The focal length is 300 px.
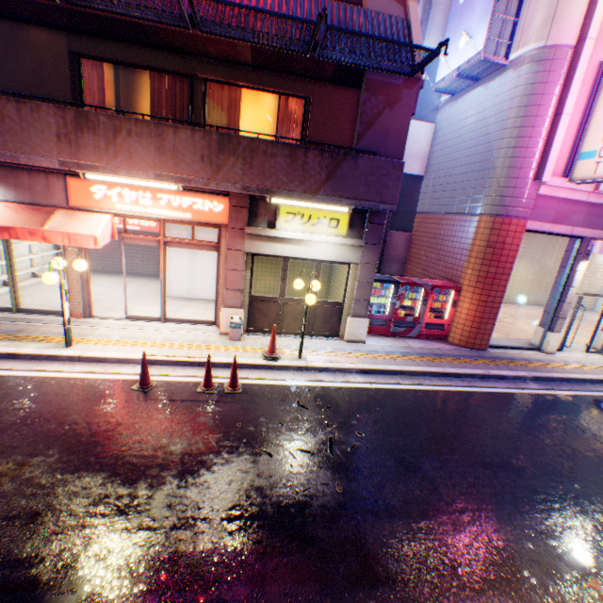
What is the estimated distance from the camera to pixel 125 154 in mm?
6805

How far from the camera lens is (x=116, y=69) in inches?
312

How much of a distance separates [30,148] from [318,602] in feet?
31.3

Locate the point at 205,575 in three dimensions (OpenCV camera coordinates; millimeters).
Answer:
(-1088, 3114, 3430)

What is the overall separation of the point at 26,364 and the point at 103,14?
7.72 metres

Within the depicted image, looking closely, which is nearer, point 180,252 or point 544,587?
point 544,587

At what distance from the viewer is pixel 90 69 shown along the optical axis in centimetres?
761

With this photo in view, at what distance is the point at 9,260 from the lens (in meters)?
8.57

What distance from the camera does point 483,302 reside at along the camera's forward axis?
10.2m

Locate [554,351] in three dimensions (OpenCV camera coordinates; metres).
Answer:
(9.62, 1.92, 11.47)

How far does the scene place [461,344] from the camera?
10742mm

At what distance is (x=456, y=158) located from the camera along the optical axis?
1136cm

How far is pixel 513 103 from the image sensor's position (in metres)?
8.95

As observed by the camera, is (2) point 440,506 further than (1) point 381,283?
No

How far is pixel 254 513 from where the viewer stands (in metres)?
4.20

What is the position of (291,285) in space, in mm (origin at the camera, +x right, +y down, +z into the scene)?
(-405, -674, 12328)

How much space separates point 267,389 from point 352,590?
4109 mm

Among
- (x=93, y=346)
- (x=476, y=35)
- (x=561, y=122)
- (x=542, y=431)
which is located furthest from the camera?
(x=476, y=35)

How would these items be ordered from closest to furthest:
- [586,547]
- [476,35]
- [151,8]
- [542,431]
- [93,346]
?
[586,547], [151,8], [542,431], [93,346], [476,35]

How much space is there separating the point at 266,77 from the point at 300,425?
8565mm

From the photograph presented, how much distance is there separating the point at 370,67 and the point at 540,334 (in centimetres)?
1086

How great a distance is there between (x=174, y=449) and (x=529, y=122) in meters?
12.2
